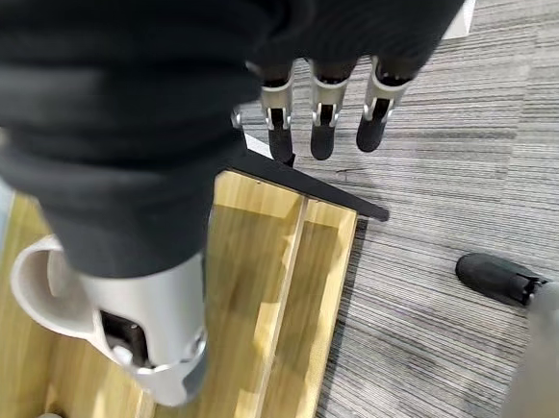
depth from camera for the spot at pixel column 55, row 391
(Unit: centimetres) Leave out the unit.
37.6
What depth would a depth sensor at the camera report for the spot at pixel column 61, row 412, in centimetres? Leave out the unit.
35.3
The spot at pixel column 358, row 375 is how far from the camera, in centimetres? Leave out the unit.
62.5
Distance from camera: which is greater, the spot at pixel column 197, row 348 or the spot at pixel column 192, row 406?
spot at pixel column 192, row 406
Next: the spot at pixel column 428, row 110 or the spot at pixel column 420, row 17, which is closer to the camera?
spot at pixel column 420, row 17
